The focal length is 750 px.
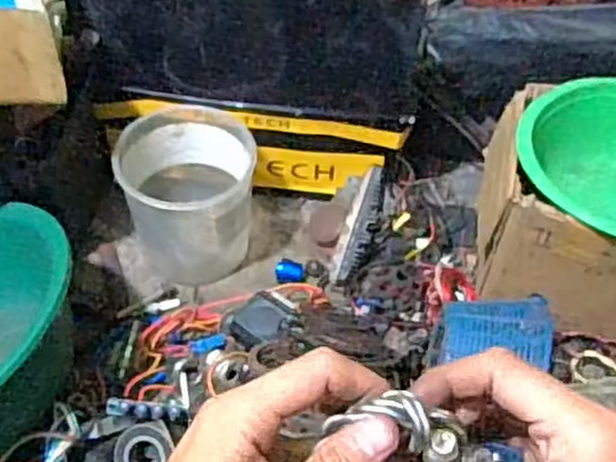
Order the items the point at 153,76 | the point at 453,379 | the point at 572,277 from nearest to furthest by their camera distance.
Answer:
the point at 453,379, the point at 572,277, the point at 153,76

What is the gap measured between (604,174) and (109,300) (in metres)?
0.643

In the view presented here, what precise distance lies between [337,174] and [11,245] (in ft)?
1.427

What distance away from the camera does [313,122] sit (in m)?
0.989

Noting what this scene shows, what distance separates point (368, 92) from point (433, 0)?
17.7cm

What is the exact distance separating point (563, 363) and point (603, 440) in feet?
2.322

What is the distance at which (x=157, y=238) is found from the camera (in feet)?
3.140

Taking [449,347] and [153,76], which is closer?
[449,347]

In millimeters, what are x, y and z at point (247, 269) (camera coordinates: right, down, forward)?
(-81, 53, 1005)

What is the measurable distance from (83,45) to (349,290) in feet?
1.443

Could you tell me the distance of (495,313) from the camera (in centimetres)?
76.0

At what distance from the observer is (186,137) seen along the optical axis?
99.2 cm

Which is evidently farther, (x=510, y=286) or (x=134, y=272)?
(x=134, y=272)

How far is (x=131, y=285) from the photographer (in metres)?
1.004

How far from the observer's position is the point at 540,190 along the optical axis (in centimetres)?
80.7

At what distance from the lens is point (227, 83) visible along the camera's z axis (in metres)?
0.957

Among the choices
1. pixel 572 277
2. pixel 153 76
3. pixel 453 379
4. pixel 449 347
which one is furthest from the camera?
pixel 153 76

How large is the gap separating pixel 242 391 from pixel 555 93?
754mm

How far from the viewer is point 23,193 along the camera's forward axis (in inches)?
37.11

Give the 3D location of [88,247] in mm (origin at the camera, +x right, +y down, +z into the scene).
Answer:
(-299, 23, 1015)

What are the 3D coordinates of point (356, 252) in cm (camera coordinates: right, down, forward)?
(6.2, 2.9, 97.5)

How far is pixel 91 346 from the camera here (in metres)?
0.857

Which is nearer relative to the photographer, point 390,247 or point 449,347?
point 449,347
